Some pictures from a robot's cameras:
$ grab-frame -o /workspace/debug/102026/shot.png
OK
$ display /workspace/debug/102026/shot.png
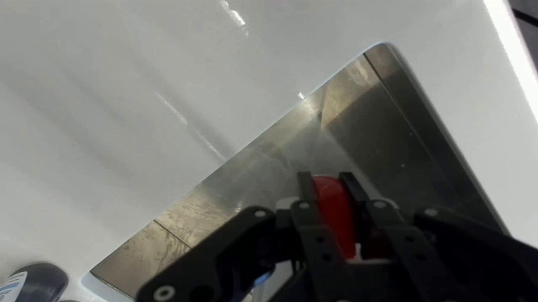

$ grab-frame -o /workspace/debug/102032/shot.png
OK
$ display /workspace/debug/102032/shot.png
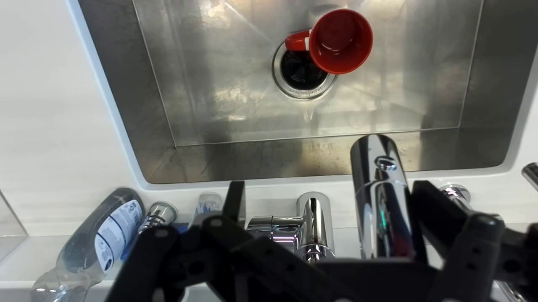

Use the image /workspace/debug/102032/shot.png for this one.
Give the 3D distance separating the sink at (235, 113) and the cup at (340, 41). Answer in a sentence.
Measured point to point, the sink at (235, 113) and the cup at (340, 41) are 238 millimeters apart.

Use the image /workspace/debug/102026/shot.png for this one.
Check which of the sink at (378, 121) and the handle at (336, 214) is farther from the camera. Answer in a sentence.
Of the sink at (378, 121) and the handle at (336, 214), the more remote from the camera is the sink.

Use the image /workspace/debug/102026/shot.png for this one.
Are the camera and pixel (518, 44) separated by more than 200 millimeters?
yes

